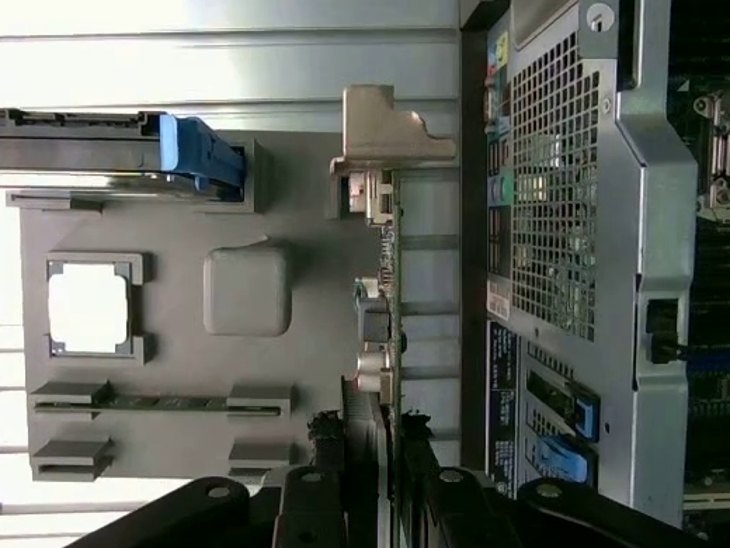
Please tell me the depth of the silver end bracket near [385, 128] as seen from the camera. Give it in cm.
roughly 13.0 cm
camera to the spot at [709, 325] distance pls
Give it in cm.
roughly 32.7 cm
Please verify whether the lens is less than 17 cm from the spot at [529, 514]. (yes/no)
yes
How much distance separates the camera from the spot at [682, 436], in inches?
roughly 6.8 in
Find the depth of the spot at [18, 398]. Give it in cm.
roughly 32.7 cm
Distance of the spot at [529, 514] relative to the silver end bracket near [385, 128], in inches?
roughly 3.4 in
